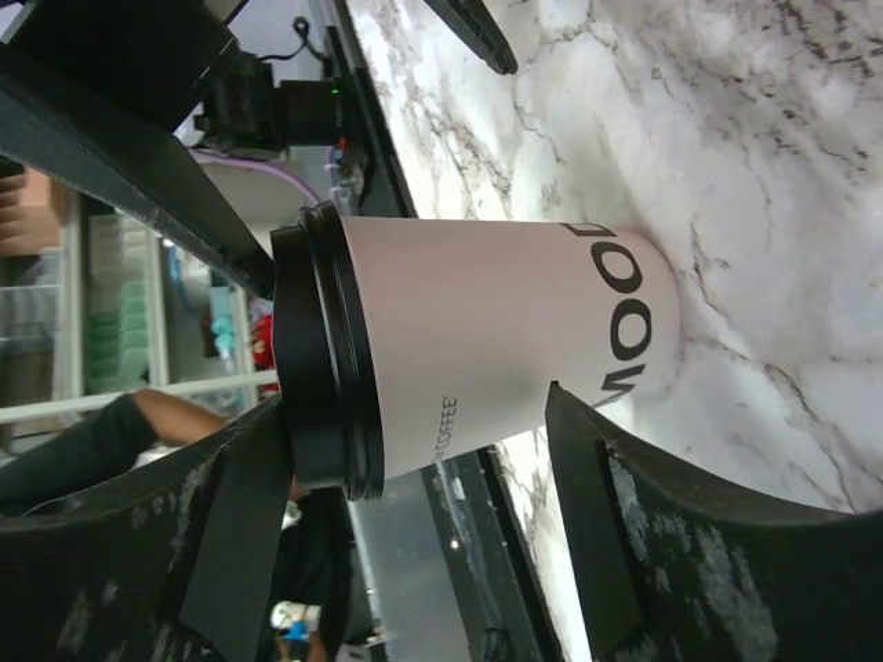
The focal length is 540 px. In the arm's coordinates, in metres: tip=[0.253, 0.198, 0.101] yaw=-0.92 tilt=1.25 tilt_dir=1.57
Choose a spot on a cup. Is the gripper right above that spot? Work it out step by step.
Cup: at (424, 334)
Going straight down, the gripper lands at: (616, 373)
Gap right in the image ≈ 0.008 m, ignoring height (the point only appears left of the landing spot because of the viewpoint)
Gap up in the image ≈ 0.023 m
Image right, in the arm's axes = (cos(yaw), sin(yaw)) = (cos(-0.92), sin(-0.92)) = (0.606, -0.796)
Image up, in the arm's axes = (-sin(yaw), cos(yaw)) = (0.796, 0.606)
Move = gap right × image right + gap up × image up = 0.008 × (0.606, -0.796) + 0.023 × (0.796, 0.606) = (0.023, 0.008) m
Goal = tip + move = (0.253, 0.198) + (0.023, 0.008) = (0.276, 0.206) m
Length of the move = √(0.023² + 0.008²) = 0.024 m
Lined up (within 0.02 m)? 0.024 ≥ 0.02, so no
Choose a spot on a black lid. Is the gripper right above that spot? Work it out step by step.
Black lid: at (320, 331)
Going straight down, the gripper lands at: (616, 373)
Gap right in the image ≈ 0.004 m
Gap up in the image ≈ 0.025 m
Image right, in the arm's axes = (cos(yaw), sin(yaw)) = (cos(-0.92), sin(-0.92)) = (0.606, -0.796)
Image up, in the arm's axes = (-sin(yaw), cos(yaw)) = (0.796, 0.606)
Move = gap right × image right + gap up × image up = 0.004 × (0.606, -0.796) + 0.025 × (0.796, 0.606) = (0.022, 0.012) m
Goal = tip + move = (0.253, 0.198) + (0.022, 0.012) = (0.275, 0.210) m
Length of the move = √(0.022² + 0.012²) = 0.025 m
Lined up (within 0.02 m)? 0.025 ≥ 0.02, so no
